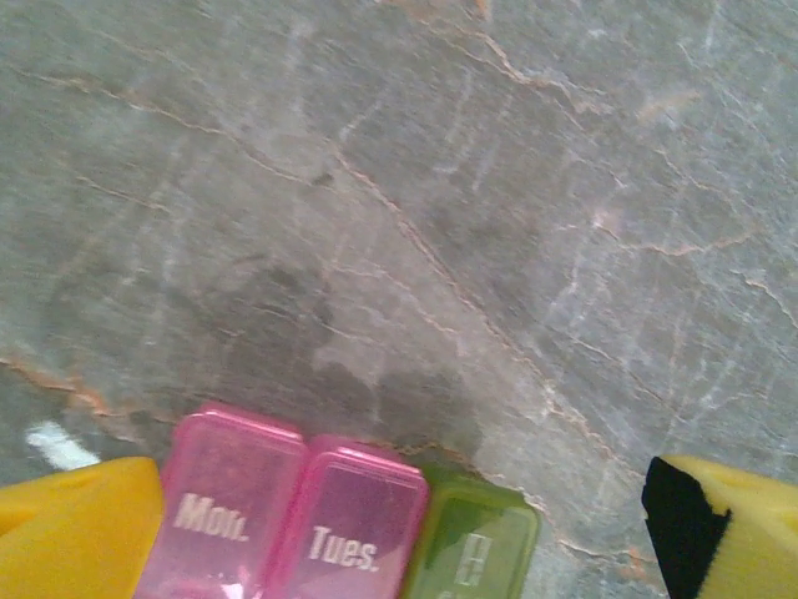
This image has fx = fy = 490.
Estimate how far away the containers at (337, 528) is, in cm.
11.2
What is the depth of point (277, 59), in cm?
12.8
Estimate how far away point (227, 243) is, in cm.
12.4
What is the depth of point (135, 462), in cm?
8.6
